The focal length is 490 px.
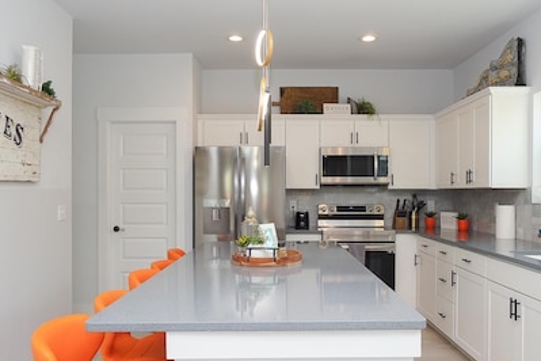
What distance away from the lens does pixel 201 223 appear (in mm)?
4944

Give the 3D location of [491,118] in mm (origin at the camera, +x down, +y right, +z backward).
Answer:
(-504, 1824, -4004)

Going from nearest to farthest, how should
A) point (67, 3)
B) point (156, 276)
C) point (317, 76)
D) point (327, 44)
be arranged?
point (156, 276) → point (67, 3) → point (327, 44) → point (317, 76)

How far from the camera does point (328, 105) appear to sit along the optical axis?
5.40 metres

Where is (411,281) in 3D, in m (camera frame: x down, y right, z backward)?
(1.06, 1.47, -4.99)

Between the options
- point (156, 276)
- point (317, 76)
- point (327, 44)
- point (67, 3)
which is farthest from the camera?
point (317, 76)

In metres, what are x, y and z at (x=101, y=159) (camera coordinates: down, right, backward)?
(-0.21, -1.76, -5.12)

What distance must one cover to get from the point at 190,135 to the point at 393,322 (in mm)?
3971

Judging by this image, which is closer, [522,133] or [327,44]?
[522,133]

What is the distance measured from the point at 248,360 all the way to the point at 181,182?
3.68 m

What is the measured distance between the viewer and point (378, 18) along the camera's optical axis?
4054 mm

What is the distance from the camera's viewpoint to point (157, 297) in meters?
1.83

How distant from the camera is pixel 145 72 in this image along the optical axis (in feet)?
16.8

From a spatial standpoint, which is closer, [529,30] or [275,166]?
[529,30]

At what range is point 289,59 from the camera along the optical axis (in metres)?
5.28

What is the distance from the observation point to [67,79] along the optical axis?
398cm

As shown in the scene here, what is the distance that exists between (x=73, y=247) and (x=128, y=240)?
554 mm

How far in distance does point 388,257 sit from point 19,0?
384cm

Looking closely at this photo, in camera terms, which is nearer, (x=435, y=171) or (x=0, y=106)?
(x=0, y=106)

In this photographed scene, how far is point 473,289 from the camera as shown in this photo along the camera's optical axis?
11.5 feet

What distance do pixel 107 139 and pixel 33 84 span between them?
2.00 meters

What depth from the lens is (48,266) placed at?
11.7 ft

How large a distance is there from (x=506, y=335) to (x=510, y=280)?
37cm
